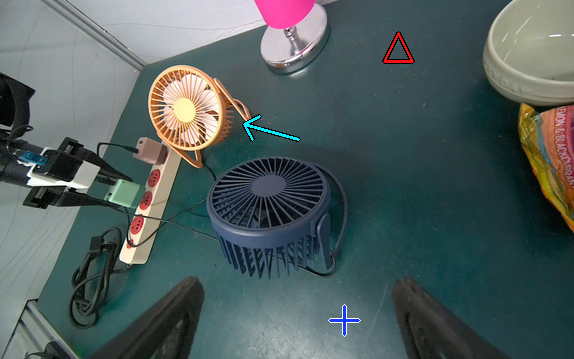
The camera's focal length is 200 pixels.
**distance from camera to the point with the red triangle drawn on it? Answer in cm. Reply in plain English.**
Roughly 32.1 cm.

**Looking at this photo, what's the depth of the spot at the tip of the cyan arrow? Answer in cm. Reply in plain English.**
The spot at the tip of the cyan arrow sits about 41.4 cm away.

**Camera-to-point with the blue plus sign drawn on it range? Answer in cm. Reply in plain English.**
I'd estimate 23.2 cm.

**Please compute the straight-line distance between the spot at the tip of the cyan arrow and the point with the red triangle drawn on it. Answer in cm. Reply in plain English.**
My estimate is 29.9 cm.

